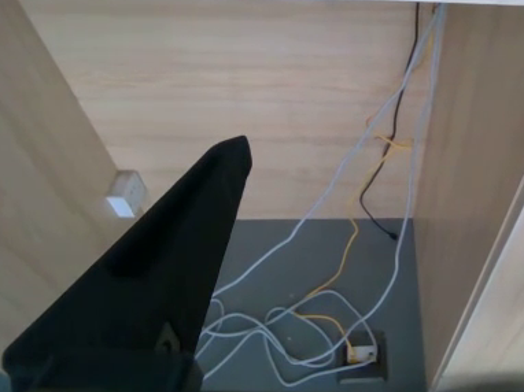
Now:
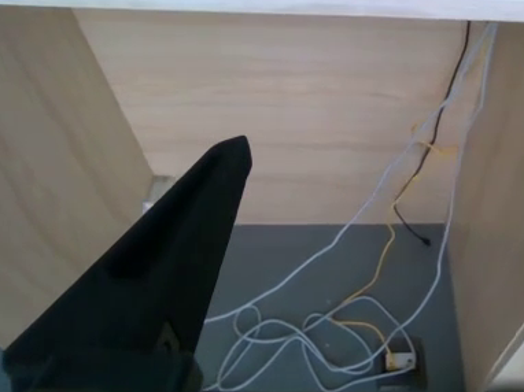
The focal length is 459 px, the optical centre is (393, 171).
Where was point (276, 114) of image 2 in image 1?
[233, 107]
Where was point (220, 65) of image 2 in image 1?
[173, 57]
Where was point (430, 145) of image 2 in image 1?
[388, 140]
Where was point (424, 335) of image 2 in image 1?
[386, 328]
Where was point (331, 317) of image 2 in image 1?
[294, 311]
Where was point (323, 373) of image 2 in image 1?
[283, 366]
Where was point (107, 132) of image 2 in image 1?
[61, 125]
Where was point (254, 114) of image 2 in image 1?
[213, 107]
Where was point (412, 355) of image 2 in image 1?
[373, 348]
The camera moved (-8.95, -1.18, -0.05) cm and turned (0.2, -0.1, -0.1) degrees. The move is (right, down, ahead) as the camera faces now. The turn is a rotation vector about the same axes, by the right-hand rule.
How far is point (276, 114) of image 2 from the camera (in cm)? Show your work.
Match in image 1: (233, 107)
Lens distortion: small
Without the rotation = (233, 107) rotated by (-0.2, 0.1, 0.1) degrees = (234, 108)
Shift in x = 234 - 276 = -42 px
Pixels from centre = 234 - 393 = -159 px
Depth = (focal length * move right - pixels from centre * move ahead) / shift = (459 * (-8.95) - (-159) * (-0.05)) / (-42) = (-4108.05 - 7.95) / (-42) = -4116 / (-42) = 98.0 cm
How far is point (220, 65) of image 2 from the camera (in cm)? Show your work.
Match in image 1: (173, 57)
Lens distortion: small
Without the rotation = (173, 57) rotated by (-0.2, 0.1, 0.1) degrees = (174, 58)
Shift in x = 174 - 220 = -46 px
Pixels from centre = 174 - 393 = -219 px
Depth = (focal length * move right - pixels from centre * move ahead) / shift = (459 * (-8.95) - (-219) * (-0.05)) / (-46) = (-4108.05 - 10.95) / (-46) = -4119 / (-46) = 89.5 cm
